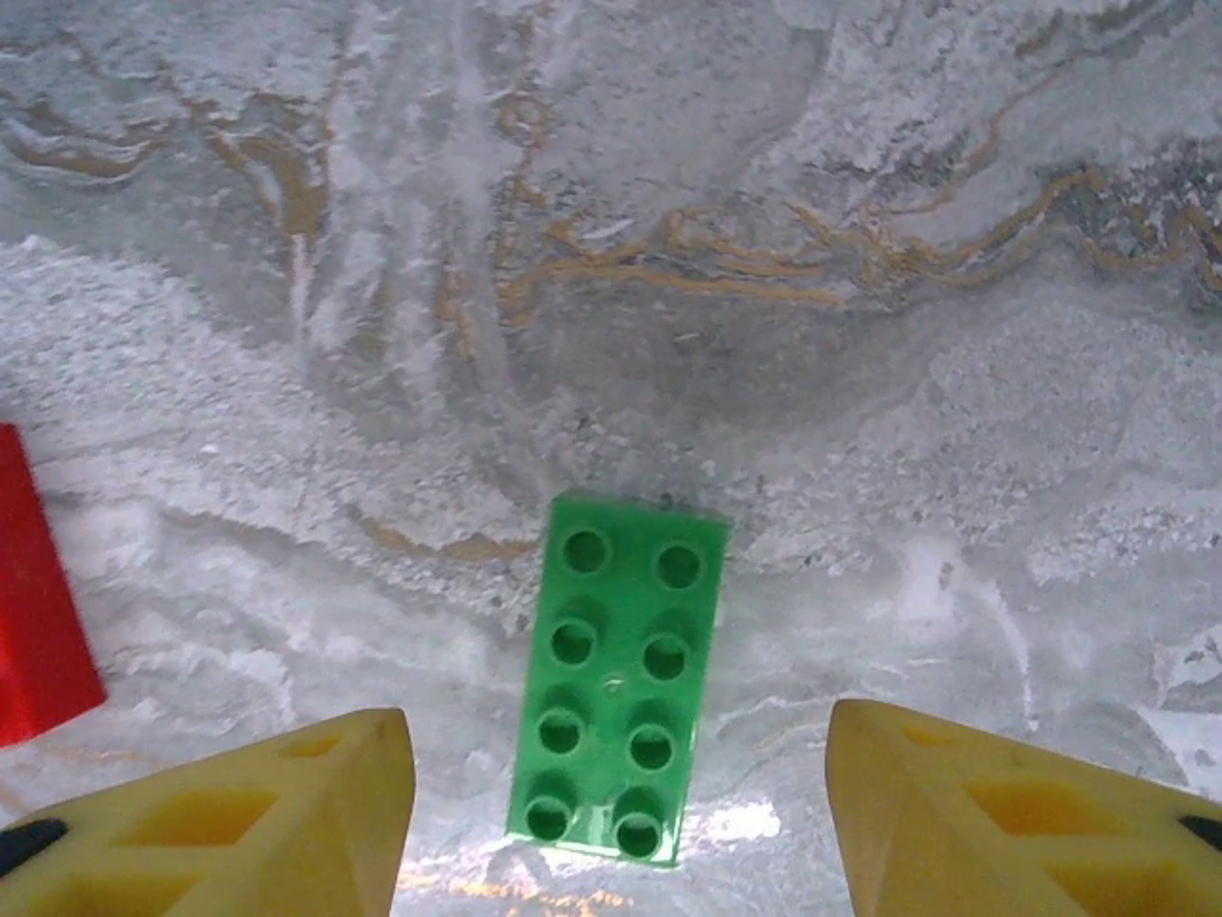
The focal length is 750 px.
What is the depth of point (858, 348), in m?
0.14
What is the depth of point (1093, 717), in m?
0.14
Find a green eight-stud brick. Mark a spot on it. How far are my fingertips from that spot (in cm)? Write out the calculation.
Where the fingertips would meet: pixel (622, 741), depth ≈ 9.3 cm
Green eight-stud brick: pixel (615, 673), depth ≈ 13.1 cm
Forward = object depth - fingertip depth = 13.1 - 9.3 = 3.8 cm
Right of the fingertips ≈ -0.1 cm
Down from the fingertips ≈ 0.2 cm
Distance = √(forward² + right² + down²) = √(3.8² + (-0.1)² + 0.2²) = 3.8 cm
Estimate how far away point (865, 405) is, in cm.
14.5
